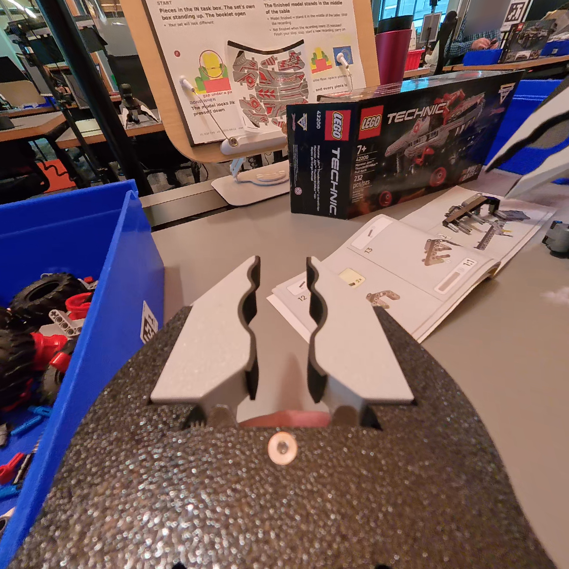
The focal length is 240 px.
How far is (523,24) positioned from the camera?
2.07 metres

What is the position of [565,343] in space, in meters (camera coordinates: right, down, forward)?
(0.215, 0.045, 0.183)

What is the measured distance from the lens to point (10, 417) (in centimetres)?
17.7

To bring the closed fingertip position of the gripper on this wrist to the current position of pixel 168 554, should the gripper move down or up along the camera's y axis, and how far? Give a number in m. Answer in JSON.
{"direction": "down", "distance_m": 0.057}

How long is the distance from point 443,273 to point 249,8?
0.41 m

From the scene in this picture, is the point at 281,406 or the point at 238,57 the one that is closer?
the point at 281,406

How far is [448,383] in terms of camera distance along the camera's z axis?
6.7 centimetres

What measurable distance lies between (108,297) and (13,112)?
3679 millimetres

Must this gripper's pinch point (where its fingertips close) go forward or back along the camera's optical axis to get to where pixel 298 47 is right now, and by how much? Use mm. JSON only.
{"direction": "forward", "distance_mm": 170}

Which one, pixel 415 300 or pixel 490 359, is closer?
pixel 490 359

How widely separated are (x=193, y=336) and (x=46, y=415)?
0.18m

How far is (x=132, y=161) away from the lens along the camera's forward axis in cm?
62.8

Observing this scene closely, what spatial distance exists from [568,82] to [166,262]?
1.605 ft

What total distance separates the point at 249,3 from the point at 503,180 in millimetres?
459

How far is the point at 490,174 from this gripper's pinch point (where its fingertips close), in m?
0.48

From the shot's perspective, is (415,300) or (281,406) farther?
(415,300)

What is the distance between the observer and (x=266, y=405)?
17.1 centimetres

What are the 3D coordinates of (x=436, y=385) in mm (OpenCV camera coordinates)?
(43, 28, 67)

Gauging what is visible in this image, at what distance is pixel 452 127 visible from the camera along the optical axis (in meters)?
0.33

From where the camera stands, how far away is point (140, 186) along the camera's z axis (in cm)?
67.2

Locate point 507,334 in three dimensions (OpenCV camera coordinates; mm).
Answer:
(181, 40, 193)

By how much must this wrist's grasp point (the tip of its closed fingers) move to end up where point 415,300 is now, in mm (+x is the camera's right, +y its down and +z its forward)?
(118, 28, 63)

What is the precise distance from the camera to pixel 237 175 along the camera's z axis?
484 millimetres

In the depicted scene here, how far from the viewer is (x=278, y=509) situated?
1.65 inches

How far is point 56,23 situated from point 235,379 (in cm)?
78.1

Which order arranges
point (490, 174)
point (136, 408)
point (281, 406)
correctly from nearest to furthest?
point (136, 408) < point (281, 406) < point (490, 174)

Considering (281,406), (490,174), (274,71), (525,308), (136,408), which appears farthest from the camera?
(490,174)
